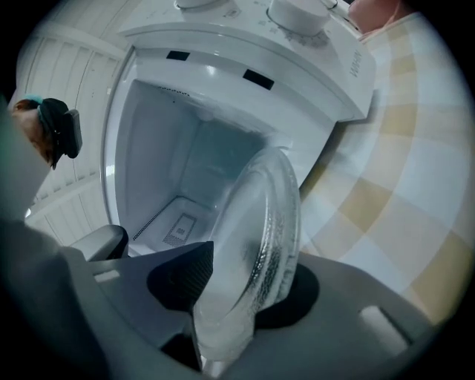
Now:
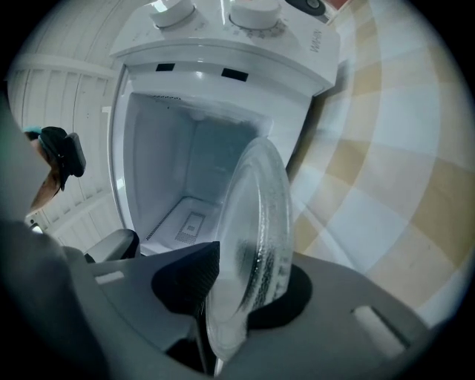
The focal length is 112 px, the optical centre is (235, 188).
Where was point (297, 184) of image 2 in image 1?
[304, 212]
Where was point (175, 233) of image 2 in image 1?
[164, 235]
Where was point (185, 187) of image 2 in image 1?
[179, 186]
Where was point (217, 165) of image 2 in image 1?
[216, 169]
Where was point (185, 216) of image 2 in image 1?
[176, 217]
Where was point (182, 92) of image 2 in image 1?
[192, 88]
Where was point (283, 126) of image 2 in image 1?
[302, 149]
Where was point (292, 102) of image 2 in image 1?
[316, 124]
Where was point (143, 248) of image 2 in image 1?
[130, 249]
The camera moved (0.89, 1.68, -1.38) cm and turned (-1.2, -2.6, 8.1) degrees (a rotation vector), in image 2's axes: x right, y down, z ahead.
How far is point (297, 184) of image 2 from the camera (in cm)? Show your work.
In image 1: (304, 212)
Lens distortion: too large to triangulate
Depth ~ 11.6 cm
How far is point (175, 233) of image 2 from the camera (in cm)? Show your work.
In image 1: (164, 235)
Lens distortion: too large to triangulate
Depth ~ 27.5 cm
